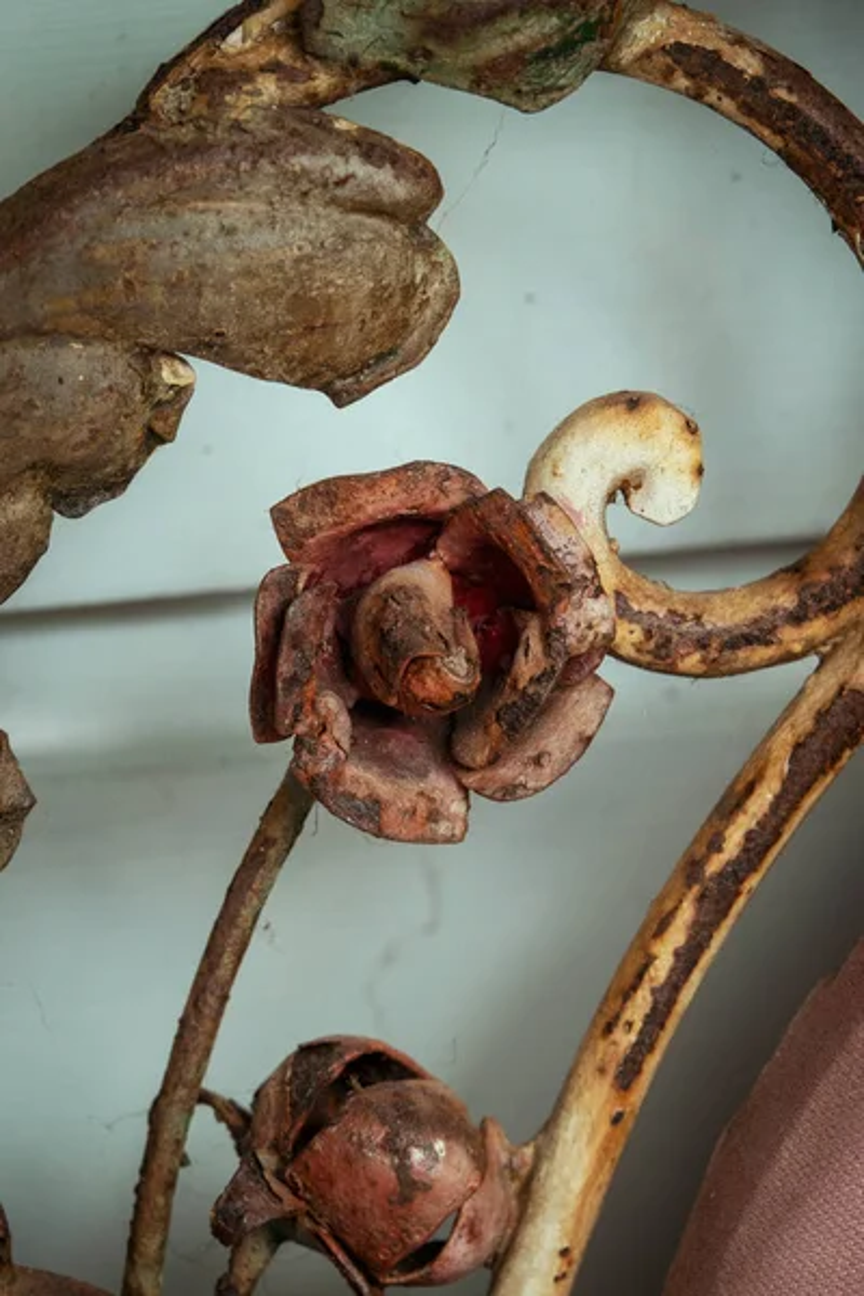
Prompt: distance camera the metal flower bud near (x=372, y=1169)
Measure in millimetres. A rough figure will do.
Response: 414

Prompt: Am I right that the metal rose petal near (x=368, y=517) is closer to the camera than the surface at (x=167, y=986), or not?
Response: Yes.

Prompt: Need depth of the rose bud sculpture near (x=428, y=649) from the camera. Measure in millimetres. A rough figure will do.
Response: 378

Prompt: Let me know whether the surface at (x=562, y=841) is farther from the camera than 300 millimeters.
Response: Yes.

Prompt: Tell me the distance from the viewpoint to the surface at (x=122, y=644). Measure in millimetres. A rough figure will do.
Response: 527

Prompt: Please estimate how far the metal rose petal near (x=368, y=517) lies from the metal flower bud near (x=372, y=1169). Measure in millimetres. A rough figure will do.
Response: 98

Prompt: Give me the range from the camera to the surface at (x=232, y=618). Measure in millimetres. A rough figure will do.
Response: 531

